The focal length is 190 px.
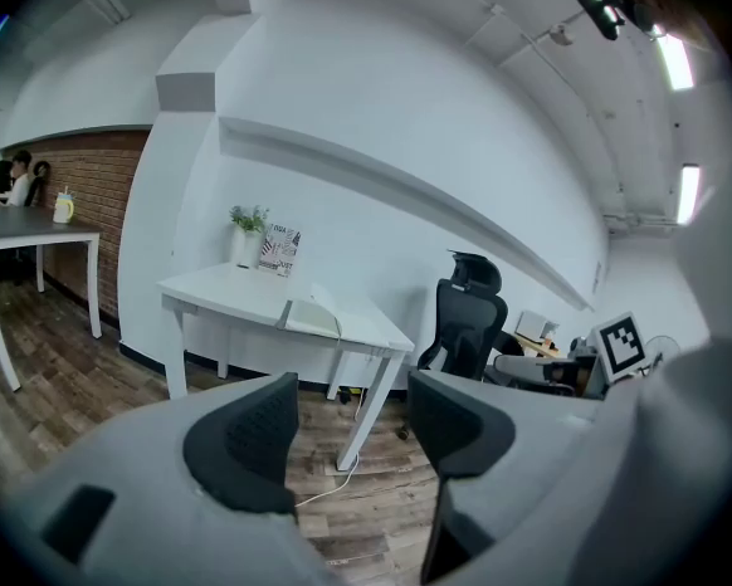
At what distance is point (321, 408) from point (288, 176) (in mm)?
1400

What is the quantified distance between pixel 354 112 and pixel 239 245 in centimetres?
90.6

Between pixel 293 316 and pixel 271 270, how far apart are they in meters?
0.541

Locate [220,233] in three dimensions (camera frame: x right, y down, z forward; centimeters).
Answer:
(-79.0, -32.0, 84.1)

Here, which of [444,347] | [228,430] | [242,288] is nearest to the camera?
[228,430]

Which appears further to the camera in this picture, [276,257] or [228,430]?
[276,257]

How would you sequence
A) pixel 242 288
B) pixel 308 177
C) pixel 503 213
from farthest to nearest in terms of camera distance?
pixel 503 213, pixel 308 177, pixel 242 288

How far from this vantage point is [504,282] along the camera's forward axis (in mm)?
1475

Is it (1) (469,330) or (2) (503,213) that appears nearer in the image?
(1) (469,330)

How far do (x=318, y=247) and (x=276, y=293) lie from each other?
44.7cm

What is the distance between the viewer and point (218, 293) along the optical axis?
46.4cm

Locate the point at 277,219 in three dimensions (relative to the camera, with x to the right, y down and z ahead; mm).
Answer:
(-473, -393, 909)

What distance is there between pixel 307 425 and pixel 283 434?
1.148 m

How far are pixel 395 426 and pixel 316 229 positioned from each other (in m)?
1.336

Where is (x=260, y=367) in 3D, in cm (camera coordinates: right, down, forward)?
(-67.3, 49.4, 108.9)

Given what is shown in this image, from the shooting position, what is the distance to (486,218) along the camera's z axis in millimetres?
1107

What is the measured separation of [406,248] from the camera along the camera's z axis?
3.787 feet

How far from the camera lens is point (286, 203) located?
2.959ft

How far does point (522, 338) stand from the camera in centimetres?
153.3

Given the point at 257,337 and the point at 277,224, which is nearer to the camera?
the point at 277,224

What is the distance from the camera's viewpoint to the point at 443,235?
120.4 centimetres

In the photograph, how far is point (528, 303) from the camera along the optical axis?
166.6 cm

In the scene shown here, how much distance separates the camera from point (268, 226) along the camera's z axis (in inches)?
34.24
